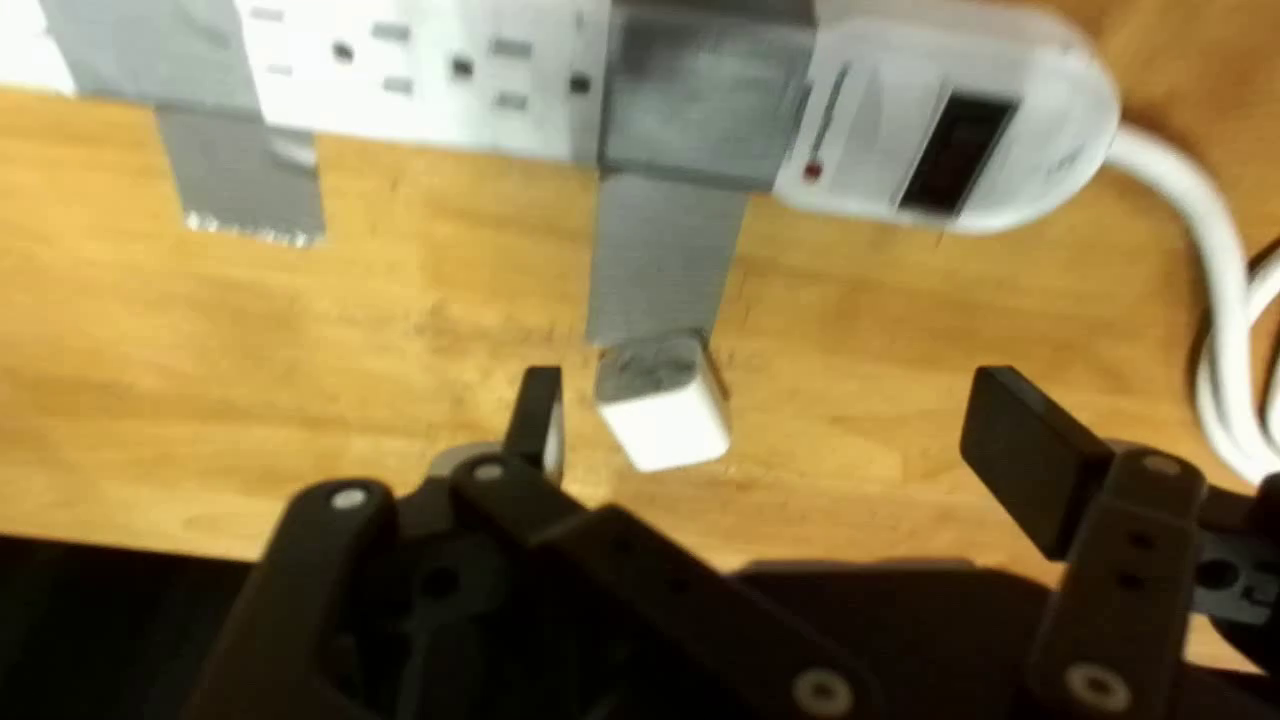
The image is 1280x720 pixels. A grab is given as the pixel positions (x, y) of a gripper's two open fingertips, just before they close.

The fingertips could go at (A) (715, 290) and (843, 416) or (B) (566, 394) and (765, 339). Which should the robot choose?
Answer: B

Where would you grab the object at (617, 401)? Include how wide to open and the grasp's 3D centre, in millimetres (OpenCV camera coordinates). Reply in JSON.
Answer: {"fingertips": [[592, 325], [740, 414]], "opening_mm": 74, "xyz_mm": [10, 4, 280]}

